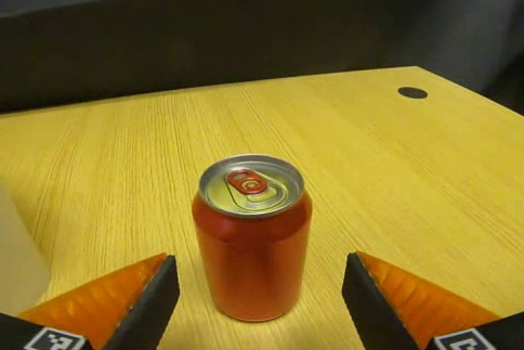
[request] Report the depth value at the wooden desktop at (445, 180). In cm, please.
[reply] About 32.9 cm.
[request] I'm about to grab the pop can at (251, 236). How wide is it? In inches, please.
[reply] About 2.1 in.
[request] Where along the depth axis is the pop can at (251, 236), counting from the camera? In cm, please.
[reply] About 14.9 cm.
